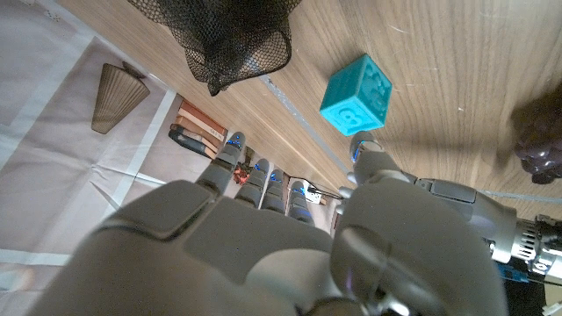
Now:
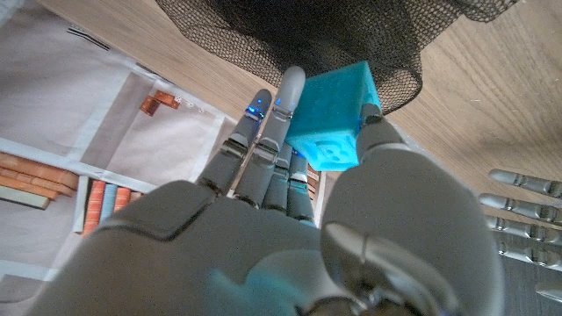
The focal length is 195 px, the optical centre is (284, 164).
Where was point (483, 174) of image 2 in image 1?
[348, 152]
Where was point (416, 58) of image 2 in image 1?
[286, 20]
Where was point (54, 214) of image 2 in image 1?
out of view
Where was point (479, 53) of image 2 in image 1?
[334, 34]
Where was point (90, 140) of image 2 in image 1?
out of view
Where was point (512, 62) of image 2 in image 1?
[356, 52]
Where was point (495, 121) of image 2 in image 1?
hidden
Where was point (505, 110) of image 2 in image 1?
hidden
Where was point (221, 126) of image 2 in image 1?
[86, 47]
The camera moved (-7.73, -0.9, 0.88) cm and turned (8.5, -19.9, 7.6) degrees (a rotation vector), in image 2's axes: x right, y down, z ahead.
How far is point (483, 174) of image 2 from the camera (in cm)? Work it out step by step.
In image 1: (348, 152)
Lens distortion: small
With the camera's turn undone = (348, 152) rotated by (-8.5, 19.9, -7.6) degrees = (436, 166)
Shift in x = 436 − 483 = -47 px
Pixels from centre = 436 − 284 = 152 px
Depth = (focal length × move right − pixels from centre × move ahead) ÷ shift = (195 × (-7.73) − 152 × 0.88) ÷ (-47) = (-1507.35 − 133.76) ÷ (-47) = -1641.11 ÷ (-47) = 34.9 cm
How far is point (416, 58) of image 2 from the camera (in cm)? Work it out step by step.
In image 1: (286, 20)
Lens distortion: small, but non-square pixels can throw off triangulation
Estimated depth ≈ 19.7 cm
